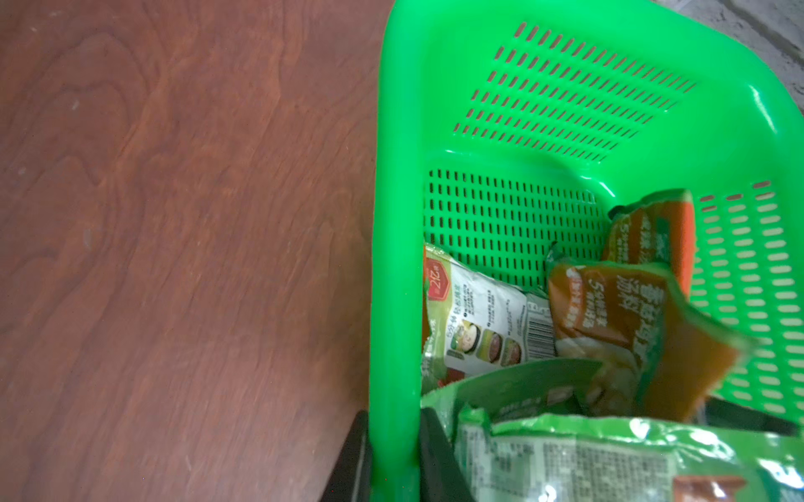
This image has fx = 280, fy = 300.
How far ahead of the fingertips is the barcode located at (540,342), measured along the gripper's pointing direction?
~7.2cm
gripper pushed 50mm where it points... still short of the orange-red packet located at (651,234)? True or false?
True
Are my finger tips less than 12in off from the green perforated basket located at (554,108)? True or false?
True
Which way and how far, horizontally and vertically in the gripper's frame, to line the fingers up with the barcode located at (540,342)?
Right 9.0cm, down 3.6cm
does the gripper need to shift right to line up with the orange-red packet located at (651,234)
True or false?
True
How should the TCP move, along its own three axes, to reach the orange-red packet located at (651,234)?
Right 15.2cm, up 2.4cm, forward 9.2cm
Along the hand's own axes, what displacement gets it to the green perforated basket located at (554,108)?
Right 9.7cm, up 8.6cm, forward 13.0cm
